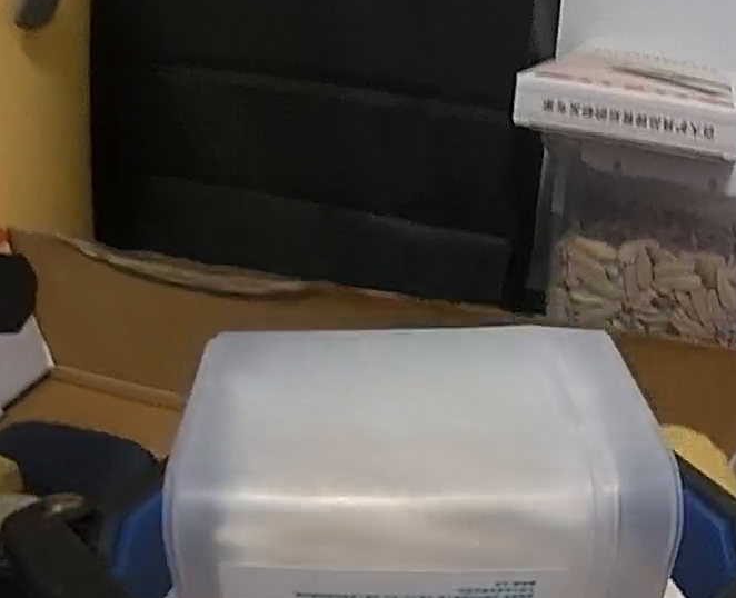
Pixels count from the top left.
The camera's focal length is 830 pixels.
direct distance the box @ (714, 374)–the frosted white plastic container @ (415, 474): 20.8 cm
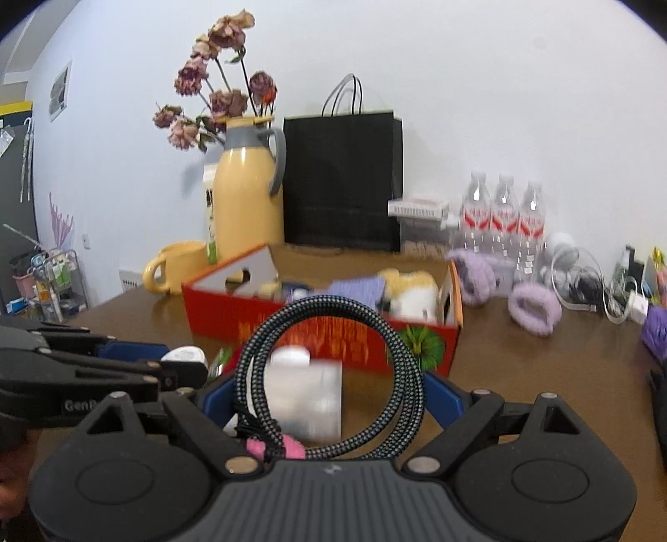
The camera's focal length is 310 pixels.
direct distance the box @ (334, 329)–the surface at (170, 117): 71.0 cm
